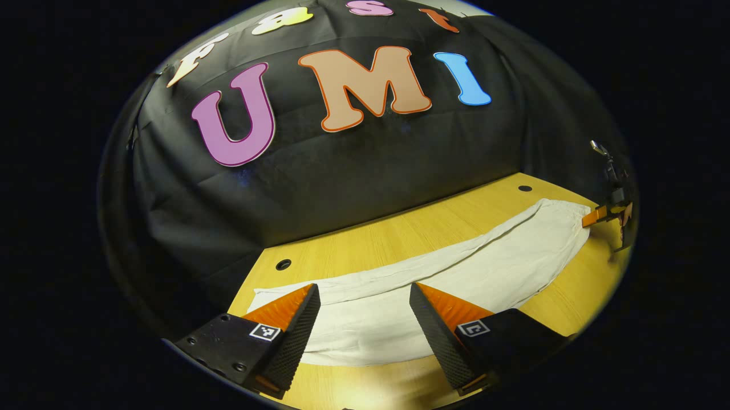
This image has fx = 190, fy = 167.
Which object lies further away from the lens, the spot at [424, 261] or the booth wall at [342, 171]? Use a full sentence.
Of the pair the spot at [424, 261] and the booth wall at [342, 171], the one farther out is the booth wall at [342, 171].

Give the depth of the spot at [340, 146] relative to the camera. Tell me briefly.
The depth at the spot at [340, 146] is 47.0 cm.

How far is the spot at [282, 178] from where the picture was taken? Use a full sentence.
The distance from the camera to the spot at [282, 178] is 47.7 cm.

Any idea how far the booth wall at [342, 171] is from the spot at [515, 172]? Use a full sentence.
The distance separating the booth wall at [342, 171] and the spot at [515, 172] is roughly 73.8 cm.

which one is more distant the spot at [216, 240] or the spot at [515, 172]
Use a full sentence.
Seen from the camera, of the spot at [216, 240] and the spot at [515, 172] the further one is the spot at [515, 172].

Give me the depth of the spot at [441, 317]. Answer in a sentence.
The distance between the camera and the spot at [441, 317] comes out to 8.3 cm.

